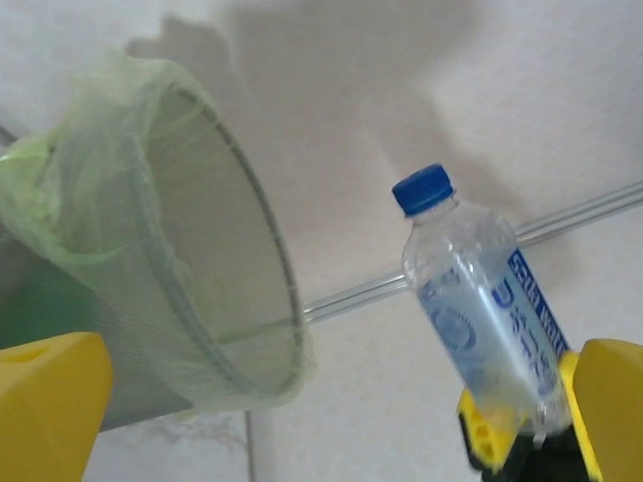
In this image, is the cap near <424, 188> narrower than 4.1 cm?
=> Yep
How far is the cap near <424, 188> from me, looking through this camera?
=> 25.6 cm
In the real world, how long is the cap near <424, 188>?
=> 3.1 cm
